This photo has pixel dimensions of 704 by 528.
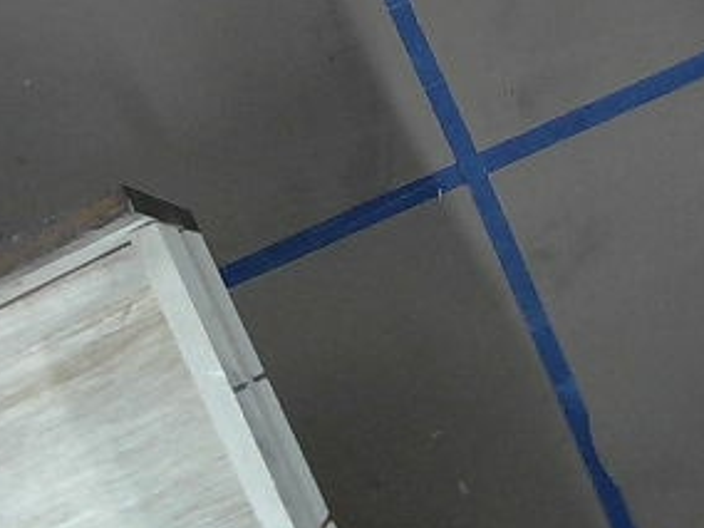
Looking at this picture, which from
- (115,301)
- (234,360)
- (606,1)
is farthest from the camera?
(606,1)

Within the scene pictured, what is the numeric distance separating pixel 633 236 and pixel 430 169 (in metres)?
0.09

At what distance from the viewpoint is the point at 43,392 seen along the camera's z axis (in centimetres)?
39.6

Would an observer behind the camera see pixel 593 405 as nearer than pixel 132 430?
No

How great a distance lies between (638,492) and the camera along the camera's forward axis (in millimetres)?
505

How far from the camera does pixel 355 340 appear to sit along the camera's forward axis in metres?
0.50

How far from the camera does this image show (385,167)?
49.6 cm

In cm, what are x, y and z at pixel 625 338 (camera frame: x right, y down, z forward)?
(11.9, 3.2, 49.9)

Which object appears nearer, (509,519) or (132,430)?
(132,430)

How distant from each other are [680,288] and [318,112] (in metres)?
0.17

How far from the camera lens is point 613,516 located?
506 mm

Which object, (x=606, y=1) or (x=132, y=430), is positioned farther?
(x=606, y=1)

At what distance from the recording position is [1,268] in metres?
0.33

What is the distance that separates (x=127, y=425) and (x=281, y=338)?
0.12 meters

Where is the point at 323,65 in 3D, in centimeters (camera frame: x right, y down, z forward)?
(-1.2, -8.6, 49.3)

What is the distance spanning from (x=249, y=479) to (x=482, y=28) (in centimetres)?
23.8

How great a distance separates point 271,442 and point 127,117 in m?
0.19

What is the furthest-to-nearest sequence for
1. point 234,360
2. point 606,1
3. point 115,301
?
1. point 606,1
2. point 115,301
3. point 234,360

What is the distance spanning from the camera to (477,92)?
19.38 inches

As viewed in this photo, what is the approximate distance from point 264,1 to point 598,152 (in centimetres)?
15.8

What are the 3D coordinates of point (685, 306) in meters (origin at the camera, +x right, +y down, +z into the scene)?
(0.145, 0.018, 0.497)

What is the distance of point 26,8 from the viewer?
49.4cm

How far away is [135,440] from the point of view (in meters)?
0.39
